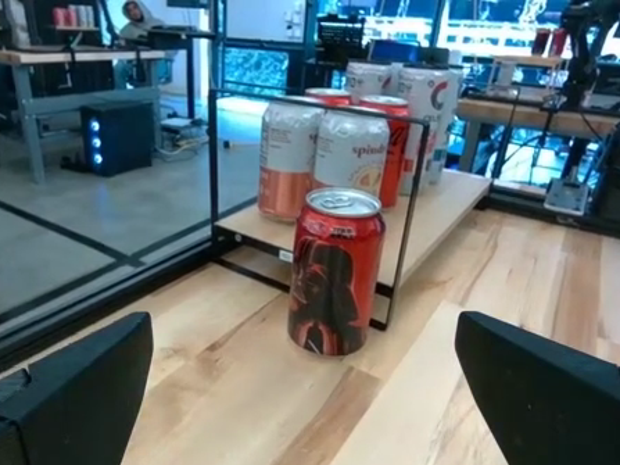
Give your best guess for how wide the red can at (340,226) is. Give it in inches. 2.4 inches
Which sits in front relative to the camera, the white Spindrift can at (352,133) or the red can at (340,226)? the red can
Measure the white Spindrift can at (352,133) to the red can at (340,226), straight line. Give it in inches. 4.6 inches
